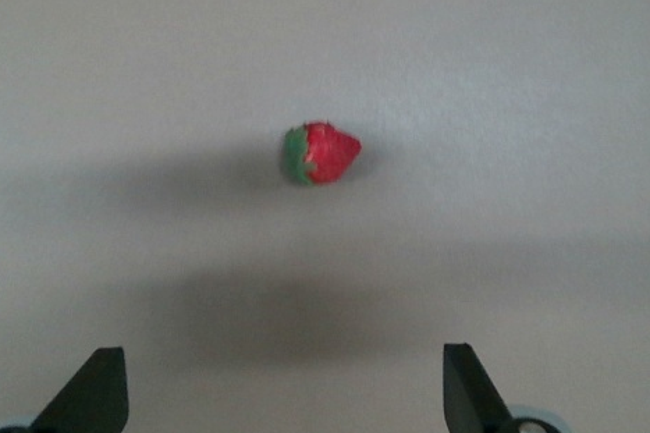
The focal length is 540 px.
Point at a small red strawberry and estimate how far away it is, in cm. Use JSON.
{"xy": [320, 152], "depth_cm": 26.5}
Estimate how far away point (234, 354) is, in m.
0.282
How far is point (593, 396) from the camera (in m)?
0.272
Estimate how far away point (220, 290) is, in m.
0.281
